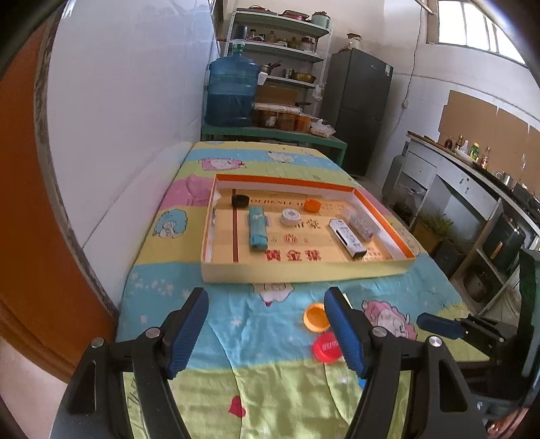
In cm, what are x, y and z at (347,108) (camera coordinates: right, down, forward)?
(80.2, -128.2, 169.0)

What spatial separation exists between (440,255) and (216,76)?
1.659 metres

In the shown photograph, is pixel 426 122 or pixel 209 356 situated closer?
pixel 209 356

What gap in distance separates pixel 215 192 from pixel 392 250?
32.9 cm

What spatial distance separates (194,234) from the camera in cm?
27.7

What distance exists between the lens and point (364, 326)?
0.253 ft

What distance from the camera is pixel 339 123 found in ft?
5.884

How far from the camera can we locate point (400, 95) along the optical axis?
1.553 metres

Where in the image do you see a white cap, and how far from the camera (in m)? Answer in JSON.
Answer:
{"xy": [290, 216], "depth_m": 0.313}

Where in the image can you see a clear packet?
(360,222)

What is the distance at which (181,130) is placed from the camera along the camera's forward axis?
47.2 centimetres

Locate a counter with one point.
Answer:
[472, 175]

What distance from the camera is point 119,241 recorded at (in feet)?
0.630

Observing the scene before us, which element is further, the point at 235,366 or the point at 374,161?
the point at 374,161

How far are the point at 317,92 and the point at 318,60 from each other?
17.25 inches

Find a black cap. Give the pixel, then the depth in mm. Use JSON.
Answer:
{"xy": [239, 200], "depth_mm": 331}

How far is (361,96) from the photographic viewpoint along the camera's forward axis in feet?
5.266

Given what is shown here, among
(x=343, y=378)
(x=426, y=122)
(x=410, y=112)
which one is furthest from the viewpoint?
(x=410, y=112)

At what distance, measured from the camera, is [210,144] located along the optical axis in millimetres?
684

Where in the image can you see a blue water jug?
[231,93]

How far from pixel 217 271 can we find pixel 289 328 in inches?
3.61

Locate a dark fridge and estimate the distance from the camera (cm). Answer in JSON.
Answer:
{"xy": [357, 108], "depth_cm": 169.0}

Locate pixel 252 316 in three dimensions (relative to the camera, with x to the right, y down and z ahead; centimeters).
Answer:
(-1.5, 7.9, 19.3)
